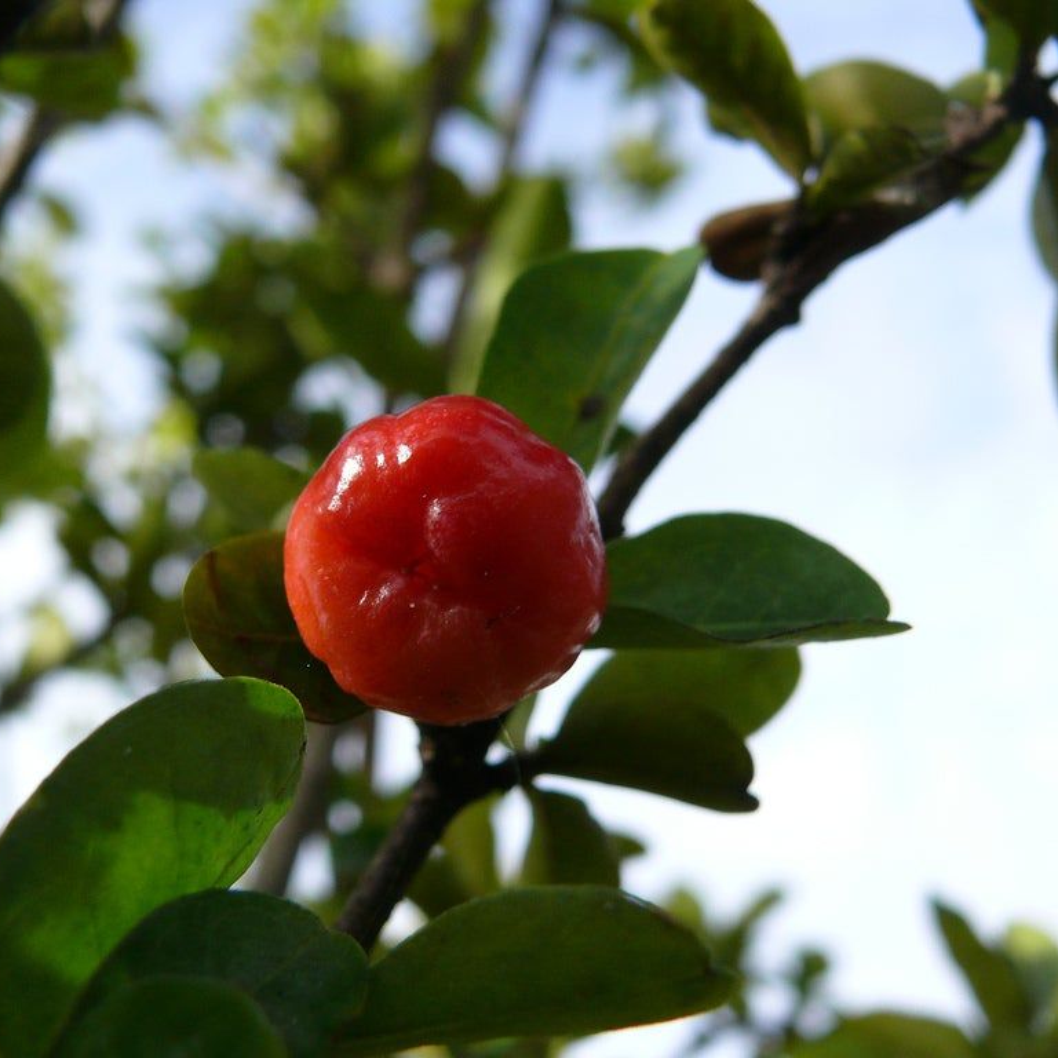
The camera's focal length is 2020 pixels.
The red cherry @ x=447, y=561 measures 21 mm across.
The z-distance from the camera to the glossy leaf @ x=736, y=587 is 143 mm.
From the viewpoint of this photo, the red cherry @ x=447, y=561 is 132 mm away.
